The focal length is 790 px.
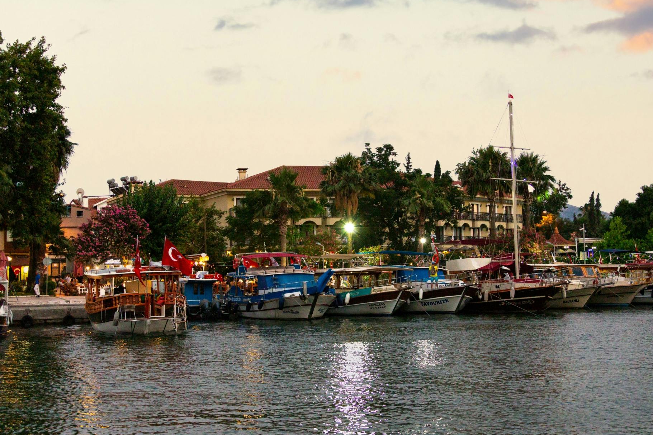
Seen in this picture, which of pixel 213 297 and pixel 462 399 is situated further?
pixel 213 297

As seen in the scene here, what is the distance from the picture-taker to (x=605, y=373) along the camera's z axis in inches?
1010

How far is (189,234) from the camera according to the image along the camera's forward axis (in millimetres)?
77944

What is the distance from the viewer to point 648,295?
5924 centimetres

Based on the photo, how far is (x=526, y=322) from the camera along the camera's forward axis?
143 feet

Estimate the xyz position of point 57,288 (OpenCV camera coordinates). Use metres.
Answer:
(-22.03, 5.83, 64.44)

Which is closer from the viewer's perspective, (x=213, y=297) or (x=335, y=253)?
(x=213, y=297)

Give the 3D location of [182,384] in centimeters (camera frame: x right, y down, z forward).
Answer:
(-440, 511, 2401)

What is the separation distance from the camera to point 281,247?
7203cm

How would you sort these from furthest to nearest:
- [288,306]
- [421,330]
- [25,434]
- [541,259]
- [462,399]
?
[541,259], [288,306], [421,330], [462,399], [25,434]

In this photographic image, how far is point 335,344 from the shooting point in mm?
33932

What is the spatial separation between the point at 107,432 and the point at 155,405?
2.94 meters

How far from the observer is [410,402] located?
21.4 meters

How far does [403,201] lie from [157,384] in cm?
5745

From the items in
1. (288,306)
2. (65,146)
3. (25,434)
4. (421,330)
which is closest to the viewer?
(25,434)

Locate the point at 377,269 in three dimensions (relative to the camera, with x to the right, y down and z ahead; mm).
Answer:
(3437, 3520, 52597)

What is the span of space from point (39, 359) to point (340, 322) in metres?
20.1

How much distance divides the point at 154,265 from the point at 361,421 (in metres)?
25.1

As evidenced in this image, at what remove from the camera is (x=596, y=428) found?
18.2 m

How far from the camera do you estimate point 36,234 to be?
53.4 meters

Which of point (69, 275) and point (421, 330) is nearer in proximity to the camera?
point (421, 330)

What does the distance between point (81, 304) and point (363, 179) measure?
33508 millimetres

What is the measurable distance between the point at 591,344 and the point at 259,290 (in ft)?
73.3
